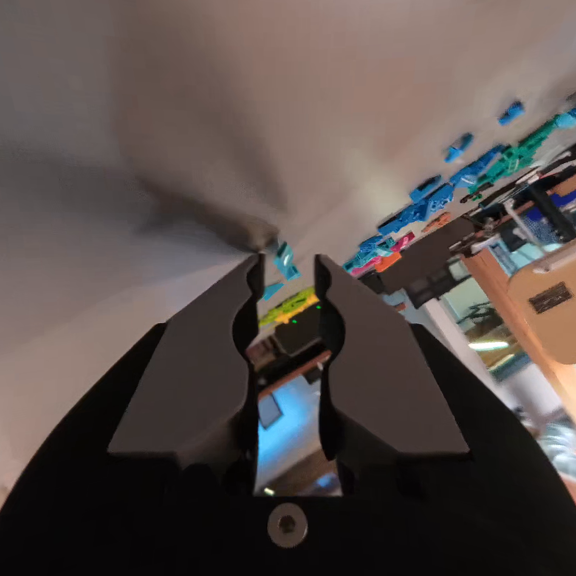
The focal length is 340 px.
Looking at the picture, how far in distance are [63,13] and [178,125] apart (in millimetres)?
24

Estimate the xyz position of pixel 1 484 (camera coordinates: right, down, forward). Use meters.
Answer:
(-0.382, 0.261, 0.456)

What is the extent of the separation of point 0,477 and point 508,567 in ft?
1.659

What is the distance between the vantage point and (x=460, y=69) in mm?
98

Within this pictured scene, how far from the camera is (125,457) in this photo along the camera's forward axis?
6.4 cm

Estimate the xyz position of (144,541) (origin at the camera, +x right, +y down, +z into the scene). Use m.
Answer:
(-0.020, 0.036, 0.049)

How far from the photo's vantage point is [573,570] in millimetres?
48

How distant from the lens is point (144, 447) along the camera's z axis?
6.5cm

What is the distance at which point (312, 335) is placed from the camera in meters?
0.613

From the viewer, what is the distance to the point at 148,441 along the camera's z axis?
0.216 feet

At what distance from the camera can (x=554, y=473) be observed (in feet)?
0.197

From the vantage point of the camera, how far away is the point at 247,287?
0.110 m

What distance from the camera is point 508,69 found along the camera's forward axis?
0.118 metres

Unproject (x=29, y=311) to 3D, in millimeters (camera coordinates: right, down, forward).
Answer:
(-68, 6, 90)

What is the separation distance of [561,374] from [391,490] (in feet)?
11.730

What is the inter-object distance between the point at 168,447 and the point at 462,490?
5.3 cm
